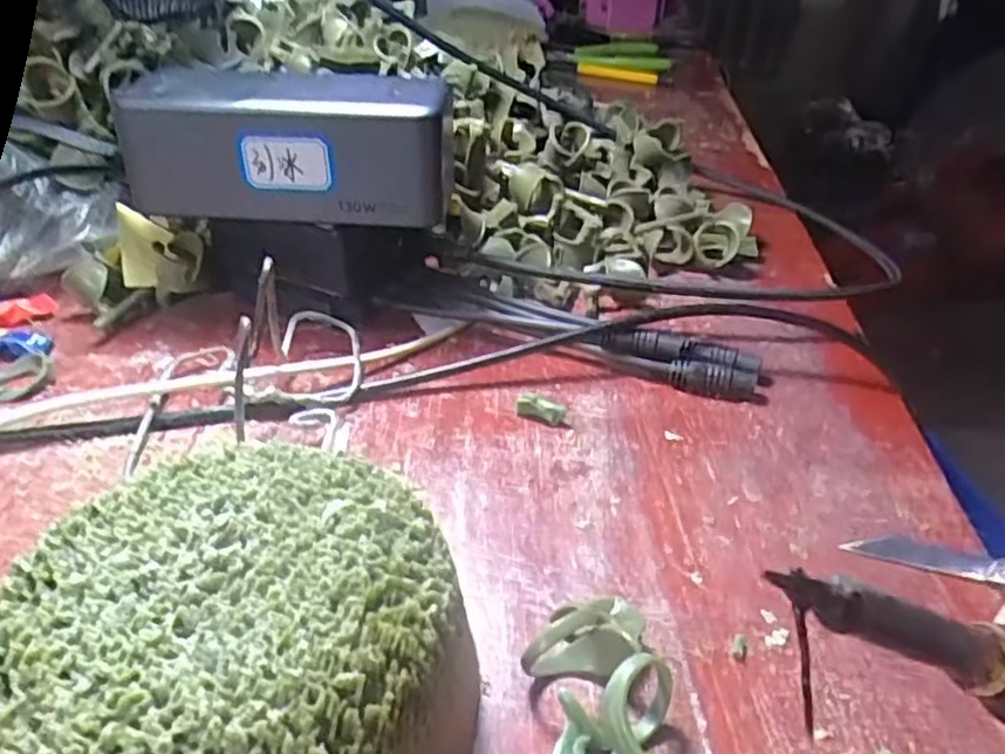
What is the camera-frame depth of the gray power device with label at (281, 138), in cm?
32.3
